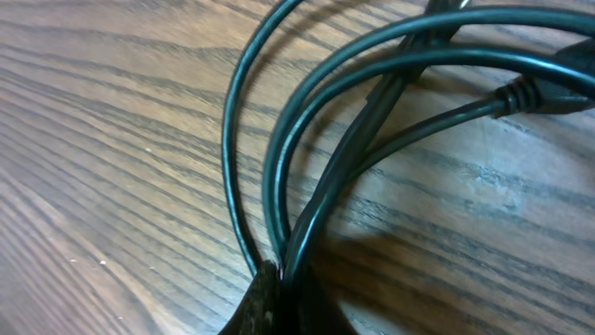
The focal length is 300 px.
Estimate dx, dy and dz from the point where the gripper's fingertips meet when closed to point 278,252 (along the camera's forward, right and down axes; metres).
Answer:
(0.009, -0.005, -0.005)

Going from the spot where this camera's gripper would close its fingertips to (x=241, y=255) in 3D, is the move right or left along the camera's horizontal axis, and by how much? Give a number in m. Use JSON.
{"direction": "left", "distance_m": 0.020}

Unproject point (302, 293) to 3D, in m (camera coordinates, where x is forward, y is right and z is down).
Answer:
(0.072, 0.002, 0.031)

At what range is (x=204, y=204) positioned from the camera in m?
0.121

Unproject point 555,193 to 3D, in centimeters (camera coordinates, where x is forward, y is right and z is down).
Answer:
(8.3, 7.3, 0.8)

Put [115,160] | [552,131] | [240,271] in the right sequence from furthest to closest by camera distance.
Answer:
[115,160]
[240,271]
[552,131]

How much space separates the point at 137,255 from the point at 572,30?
6.68 inches

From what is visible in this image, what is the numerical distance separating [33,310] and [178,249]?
10.1 cm

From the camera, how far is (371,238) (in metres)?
0.099

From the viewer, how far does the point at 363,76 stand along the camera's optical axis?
92mm

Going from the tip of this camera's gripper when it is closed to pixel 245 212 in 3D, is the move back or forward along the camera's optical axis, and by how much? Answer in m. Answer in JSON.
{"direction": "forward", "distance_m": 0.020}

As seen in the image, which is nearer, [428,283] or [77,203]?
[428,283]

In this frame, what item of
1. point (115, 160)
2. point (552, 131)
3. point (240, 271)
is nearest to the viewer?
point (552, 131)

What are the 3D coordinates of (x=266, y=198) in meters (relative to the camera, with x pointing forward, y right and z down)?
(0.105, -0.010, 0.011)

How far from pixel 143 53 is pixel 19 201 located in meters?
0.109

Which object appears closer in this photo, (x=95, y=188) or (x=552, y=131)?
(x=552, y=131)

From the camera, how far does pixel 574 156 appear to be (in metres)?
0.082

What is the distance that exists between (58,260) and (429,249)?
172 mm

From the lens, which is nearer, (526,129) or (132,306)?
(526,129)

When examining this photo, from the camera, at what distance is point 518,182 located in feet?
0.282

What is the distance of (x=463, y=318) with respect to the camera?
0.297ft

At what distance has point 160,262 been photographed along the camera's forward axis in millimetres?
129

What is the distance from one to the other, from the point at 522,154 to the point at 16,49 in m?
0.233

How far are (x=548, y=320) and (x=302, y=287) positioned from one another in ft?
0.232

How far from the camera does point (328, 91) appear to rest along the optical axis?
0.096 m

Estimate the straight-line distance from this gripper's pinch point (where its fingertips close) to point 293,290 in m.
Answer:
0.017

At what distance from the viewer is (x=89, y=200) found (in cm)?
14.2
